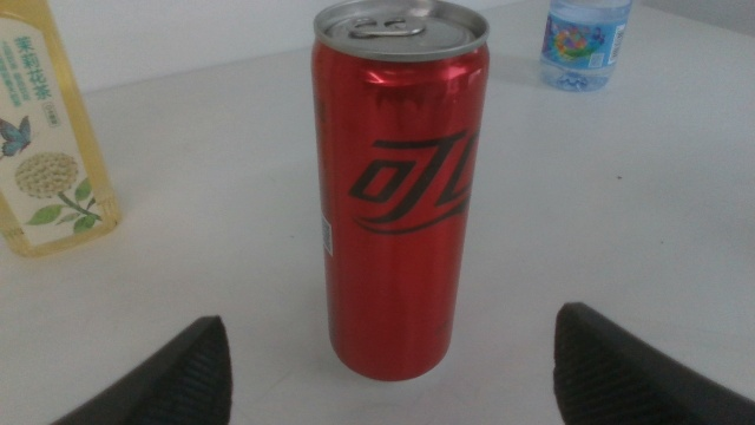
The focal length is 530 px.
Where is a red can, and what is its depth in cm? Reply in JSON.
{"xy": [399, 52], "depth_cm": 15.0}
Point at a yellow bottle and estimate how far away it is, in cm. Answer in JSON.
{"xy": [59, 207], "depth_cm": 29.5}
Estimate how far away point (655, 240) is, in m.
0.32
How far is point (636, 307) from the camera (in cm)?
27.1
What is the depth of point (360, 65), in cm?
15.2
